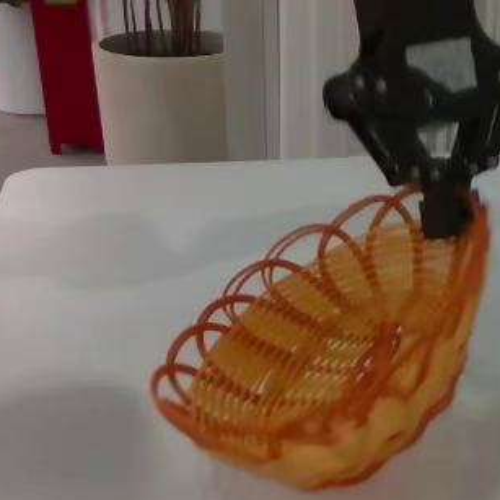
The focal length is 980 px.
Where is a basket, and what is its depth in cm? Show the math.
Location: (321, 365)
Edges: (227, 461), (476, 199)
Span in pixels = sqrt((476 - 227)**2 + (461 - 199)**2) = 361 px
Physical span ~ 15.5 cm
Distance from the camera = focal length * physical span / span in pixels = 980 * 15.5 / 361 = 42.1 cm
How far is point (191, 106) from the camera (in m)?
1.924
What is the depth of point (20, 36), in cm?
278.8
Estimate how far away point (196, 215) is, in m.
0.702
